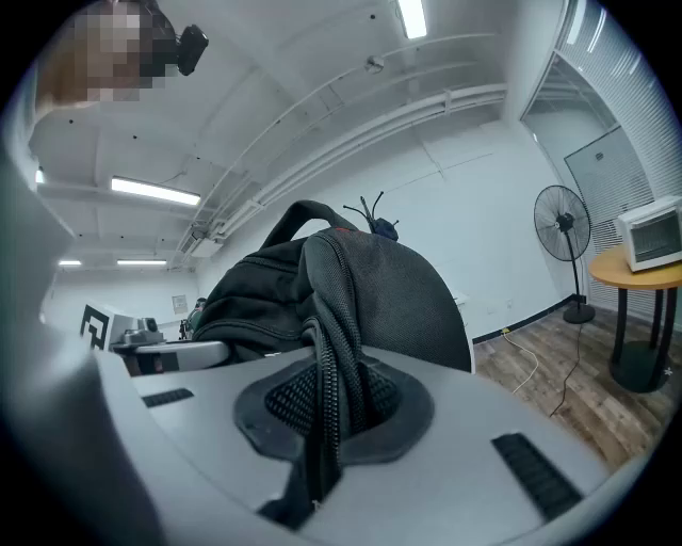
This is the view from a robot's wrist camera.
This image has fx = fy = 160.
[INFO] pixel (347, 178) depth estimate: 213.9 centimeters
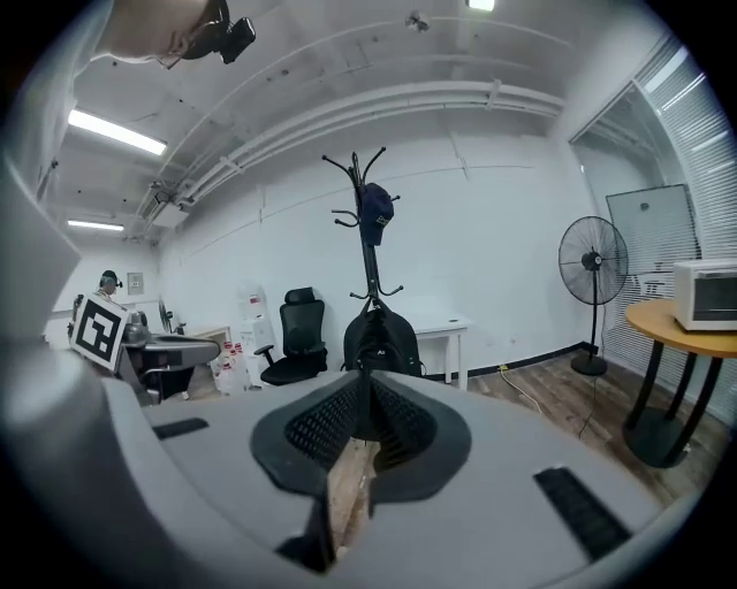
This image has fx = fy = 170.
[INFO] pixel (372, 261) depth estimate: 74.5 centimeters
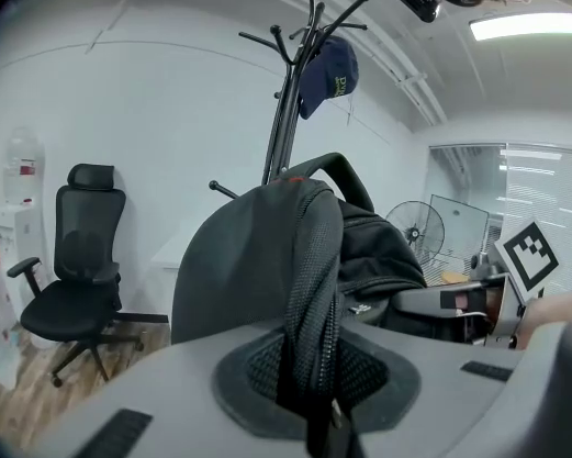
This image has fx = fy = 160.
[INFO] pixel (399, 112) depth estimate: 172.4 centimeters
